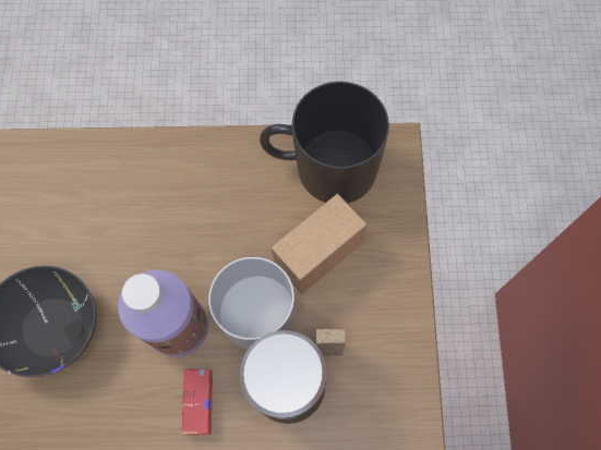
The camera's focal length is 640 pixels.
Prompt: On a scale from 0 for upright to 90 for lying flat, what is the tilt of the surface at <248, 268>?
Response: about 1°

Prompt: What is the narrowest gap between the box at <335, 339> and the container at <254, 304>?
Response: about 2.9cm

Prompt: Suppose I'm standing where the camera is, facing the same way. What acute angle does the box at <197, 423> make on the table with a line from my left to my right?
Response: about 89°

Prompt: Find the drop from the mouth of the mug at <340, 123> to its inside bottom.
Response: about 9.3cm

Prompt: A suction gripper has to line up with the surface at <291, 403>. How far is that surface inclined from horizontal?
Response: about 0°

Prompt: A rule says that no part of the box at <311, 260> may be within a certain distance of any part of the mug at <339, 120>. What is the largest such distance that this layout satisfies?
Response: about 0.9cm

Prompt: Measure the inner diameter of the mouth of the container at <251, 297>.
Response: about 7.7cm

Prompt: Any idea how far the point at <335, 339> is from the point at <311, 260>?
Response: about 8.6cm

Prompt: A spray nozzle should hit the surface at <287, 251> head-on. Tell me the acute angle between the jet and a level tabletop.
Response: about 90°

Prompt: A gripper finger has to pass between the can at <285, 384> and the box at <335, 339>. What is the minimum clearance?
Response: about 0.4cm

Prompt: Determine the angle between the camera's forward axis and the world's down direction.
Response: about 20°

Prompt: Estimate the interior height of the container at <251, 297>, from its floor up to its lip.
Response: about 6.1cm

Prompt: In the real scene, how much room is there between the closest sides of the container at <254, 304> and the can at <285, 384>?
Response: about 0.6cm

